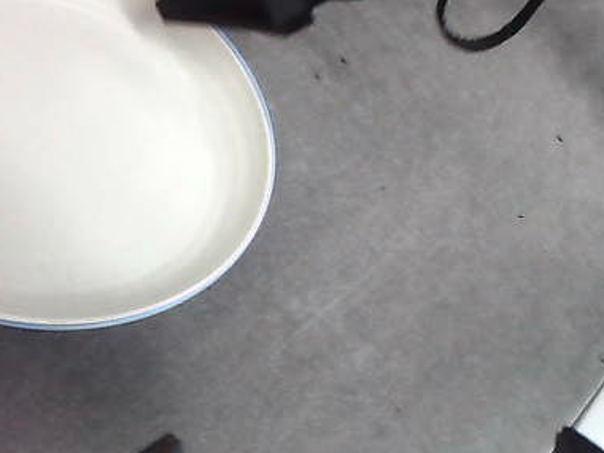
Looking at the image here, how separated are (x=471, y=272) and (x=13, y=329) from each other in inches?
9.74

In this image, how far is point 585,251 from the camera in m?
0.466

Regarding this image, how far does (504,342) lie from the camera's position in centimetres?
41.2

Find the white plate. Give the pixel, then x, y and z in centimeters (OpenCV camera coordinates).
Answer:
(26, 134), at (-12.7, -4.2, 35.4)

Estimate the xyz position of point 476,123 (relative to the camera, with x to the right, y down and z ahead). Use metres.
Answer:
(0.116, -0.069, 0.478)

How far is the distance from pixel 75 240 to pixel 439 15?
0.986 ft

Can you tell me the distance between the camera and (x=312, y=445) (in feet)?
1.131

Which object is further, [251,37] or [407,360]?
[251,37]

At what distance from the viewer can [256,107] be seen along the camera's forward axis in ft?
1.271

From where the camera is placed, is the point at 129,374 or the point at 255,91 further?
the point at 255,91

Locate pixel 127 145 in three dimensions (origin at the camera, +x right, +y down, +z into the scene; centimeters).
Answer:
(-8.5, -4.0, 37.2)

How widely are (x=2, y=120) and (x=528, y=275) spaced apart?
30.2cm

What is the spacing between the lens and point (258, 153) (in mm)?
381

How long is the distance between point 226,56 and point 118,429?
0.202 m

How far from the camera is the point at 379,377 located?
373 millimetres

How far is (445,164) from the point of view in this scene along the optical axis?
0.453 m

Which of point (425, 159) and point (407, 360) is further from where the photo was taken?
point (425, 159)

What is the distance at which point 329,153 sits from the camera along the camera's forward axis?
16.63 inches
